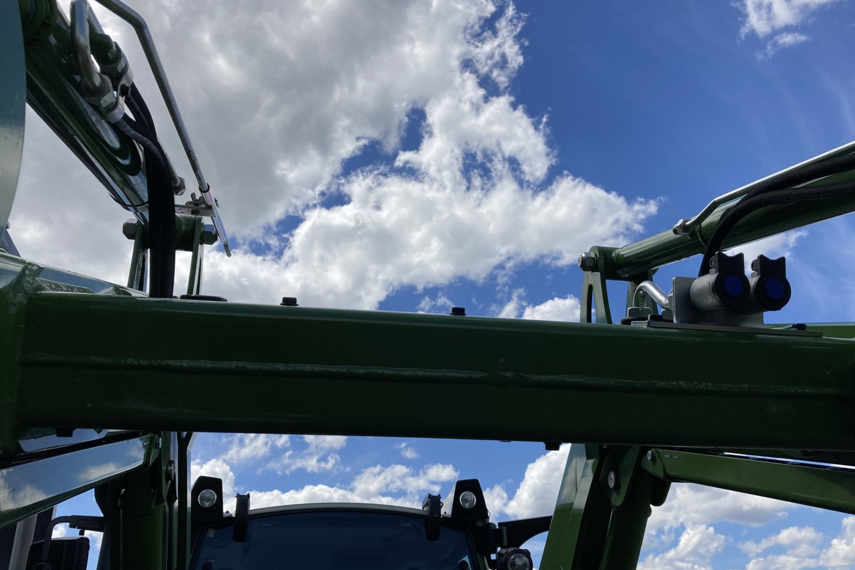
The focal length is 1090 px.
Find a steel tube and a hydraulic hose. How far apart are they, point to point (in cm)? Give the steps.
Steel tube: at (84, 42), depth ≈ 177.8 cm
Hydraulic hose: at (157, 209), depth ≈ 207.9 cm
Offset across the image ≈ 25.1 cm
Depth offset = 207.9 − 177.8 = 30.1 cm
Straight-line distance = √(offset across the image² + depth offset²) = √(25.1² + 30.1²) = 39.2 cm
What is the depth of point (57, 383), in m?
1.476
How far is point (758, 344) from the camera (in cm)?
163.4
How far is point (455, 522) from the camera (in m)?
2.828
